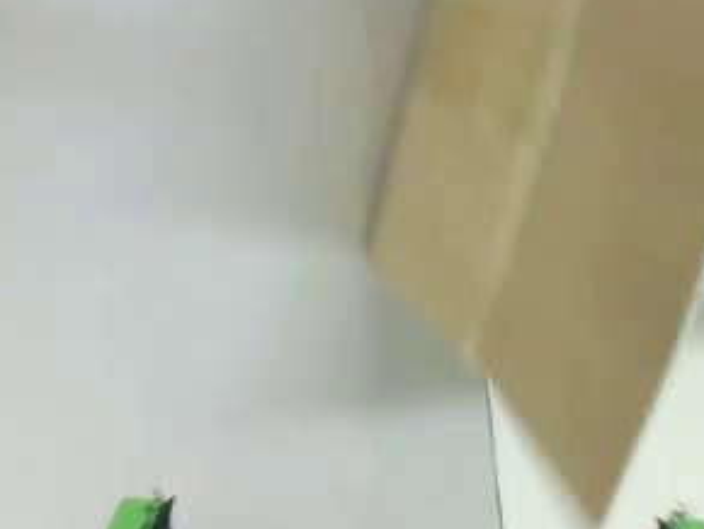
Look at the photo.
What's the camera depth reading for the spot at 202,229? (Unit: cm) Format: JSON -> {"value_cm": 38.7}
Any idea how far the spot at 202,229 is from the spot at 365,219? (Unit: cm) Format: JSON -> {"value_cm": 8.1}
How far is it from the spot at 304,35 over to the spot at 86,321? (Unit: cm) Format: JSON -> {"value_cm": 15.7}
How far from the camera would you say the spot at 139,57 is? (Unit: cm) Format: JSON -> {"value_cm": 34.5}
How much distance separates the camera from the spot at 86,321? (Unit: cm) Format: JSON -> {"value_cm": 37.5}
How far apart are the spot at 384,52 and the spot at 139,57 in real space, point to point? (Unit: cm) Format: JSON -> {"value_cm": 11.4}
